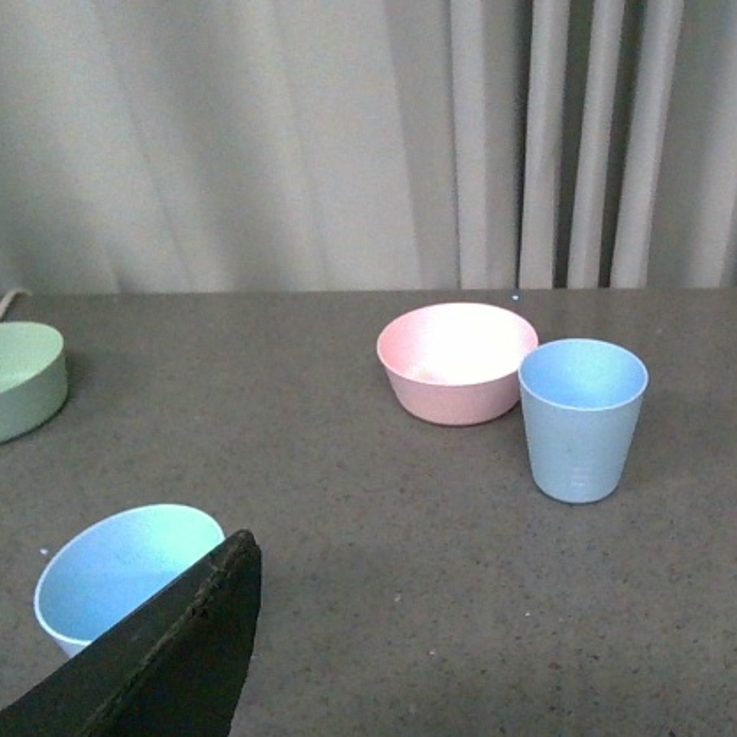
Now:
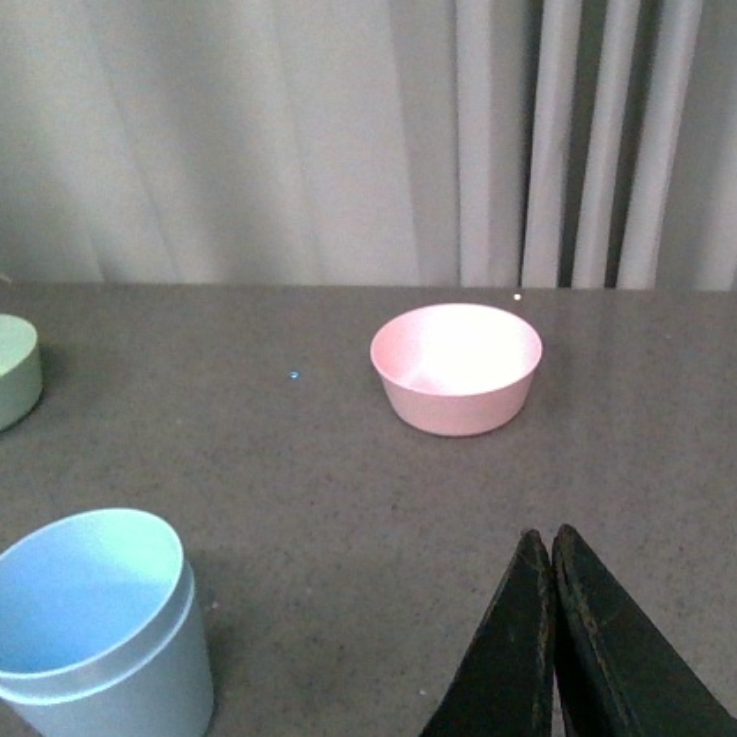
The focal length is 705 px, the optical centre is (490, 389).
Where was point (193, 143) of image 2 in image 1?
[204, 158]
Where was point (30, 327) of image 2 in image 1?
[56, 332]
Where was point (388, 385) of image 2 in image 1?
[394, 378]
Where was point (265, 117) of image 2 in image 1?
[272, 132]
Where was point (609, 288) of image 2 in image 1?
[602, 287]
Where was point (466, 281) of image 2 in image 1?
[466, 283]
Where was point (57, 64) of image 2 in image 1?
[76, 87]
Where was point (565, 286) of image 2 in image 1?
[560, 286]
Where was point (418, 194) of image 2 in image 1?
[419, 202]
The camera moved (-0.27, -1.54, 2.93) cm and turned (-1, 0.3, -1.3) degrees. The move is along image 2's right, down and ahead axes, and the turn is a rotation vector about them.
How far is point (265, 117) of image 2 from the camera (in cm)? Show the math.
Match in image 1: (272, 132)
Lens distortion: small
Corrected for the turn = (272, 132) rotated by (1, -0.3, 1.3) degrees = (273, 113)
Disparity in x = 273 - 265 = 8 px, too small to triangulate
Depth by eye: about 60.4 cm
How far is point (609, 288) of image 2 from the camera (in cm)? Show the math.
Match in image 1: (602, 287)
Lens distortion: small
Corrected for the turn = (602, 287) rotated by (1, -0.3, 1.3) degrees = (601, 277)
Disparity in y = 277 - 288 = -11 px
Pixels from centre = 277 - 389 = -112 px
Depth = (focal length * move down - pixels from centre * move ahead) / disparity = (705 * (-1.54) - (-112) * 2.93) / (-11) = (-1085.7 - (-328.16)) / (-11) = -757.54 / (-11) = 68.9 cm
